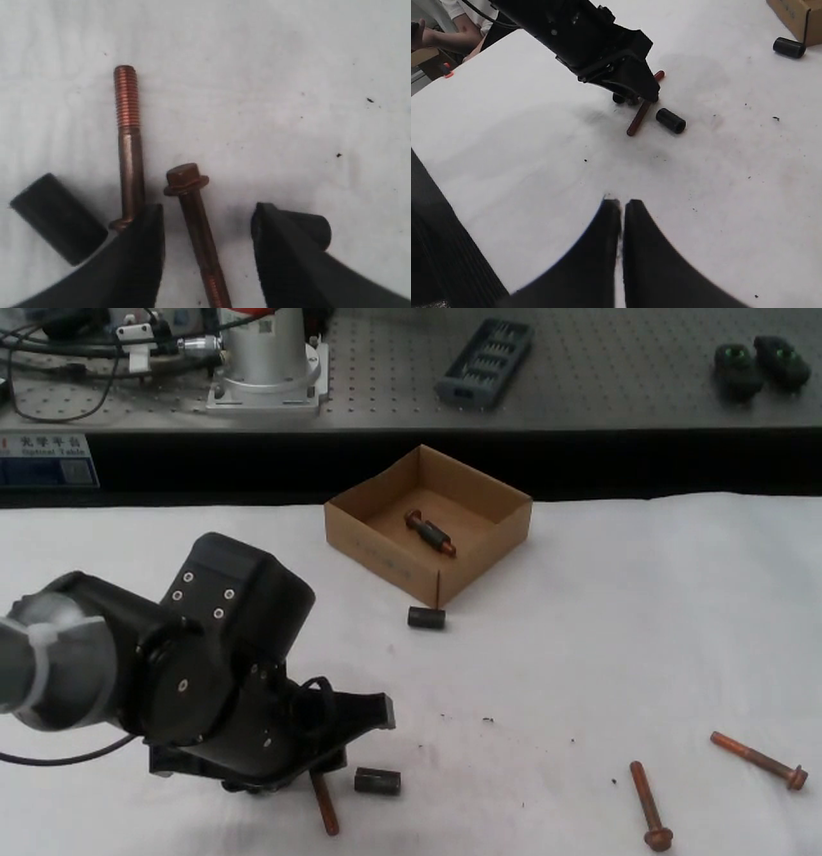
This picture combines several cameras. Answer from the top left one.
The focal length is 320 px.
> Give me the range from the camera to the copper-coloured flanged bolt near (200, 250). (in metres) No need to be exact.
0.14 meters
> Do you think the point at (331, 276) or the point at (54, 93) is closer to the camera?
the point at (331, 276)
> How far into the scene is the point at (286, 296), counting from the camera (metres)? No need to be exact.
0.08 meters
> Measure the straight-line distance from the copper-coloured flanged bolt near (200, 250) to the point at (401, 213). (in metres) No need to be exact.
0.12 meters
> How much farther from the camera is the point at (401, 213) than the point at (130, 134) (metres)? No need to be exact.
0.05 meters
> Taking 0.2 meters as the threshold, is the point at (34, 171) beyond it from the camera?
no
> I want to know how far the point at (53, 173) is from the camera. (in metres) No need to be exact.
0.13 meters
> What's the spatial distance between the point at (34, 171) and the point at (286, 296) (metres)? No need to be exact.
0.10 meters
